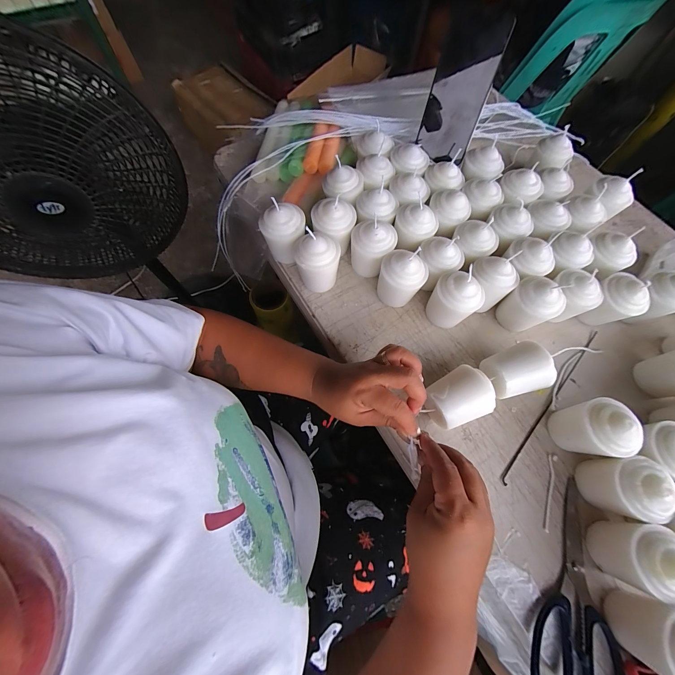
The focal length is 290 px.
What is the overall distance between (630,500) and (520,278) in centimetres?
24.8

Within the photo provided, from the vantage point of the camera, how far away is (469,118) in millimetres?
412

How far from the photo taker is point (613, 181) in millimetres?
411

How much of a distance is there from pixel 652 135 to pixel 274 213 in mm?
2054

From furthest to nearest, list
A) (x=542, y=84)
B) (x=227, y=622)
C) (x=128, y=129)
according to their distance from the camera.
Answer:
(x=542, y=84) → (x=128, y=129) → (x=227, y=622)

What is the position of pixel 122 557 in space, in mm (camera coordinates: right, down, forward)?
(-122, 125, 163)

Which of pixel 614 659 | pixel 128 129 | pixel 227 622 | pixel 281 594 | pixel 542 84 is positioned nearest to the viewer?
pixel 227 622

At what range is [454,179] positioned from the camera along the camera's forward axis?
0.411 meters

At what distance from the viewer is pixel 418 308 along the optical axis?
0.396 m

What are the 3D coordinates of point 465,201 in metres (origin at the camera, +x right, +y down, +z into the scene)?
(0.172, -0.182, 0.386)

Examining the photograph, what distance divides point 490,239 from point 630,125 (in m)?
1.573

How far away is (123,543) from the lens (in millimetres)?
166

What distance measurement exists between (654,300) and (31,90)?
89.3 cm

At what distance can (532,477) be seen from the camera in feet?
1.051

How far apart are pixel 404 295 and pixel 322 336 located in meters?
0.119

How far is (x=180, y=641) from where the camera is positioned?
0.522ft

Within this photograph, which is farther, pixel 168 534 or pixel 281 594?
pixel 281 594

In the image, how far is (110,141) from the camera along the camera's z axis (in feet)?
1.525

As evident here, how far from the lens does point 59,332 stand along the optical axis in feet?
0.656

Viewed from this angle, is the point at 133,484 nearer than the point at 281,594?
Yes

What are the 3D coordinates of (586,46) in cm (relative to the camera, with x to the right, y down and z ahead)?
(73.1, -85.2, 84.4)

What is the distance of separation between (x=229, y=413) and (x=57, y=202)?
52.2cm
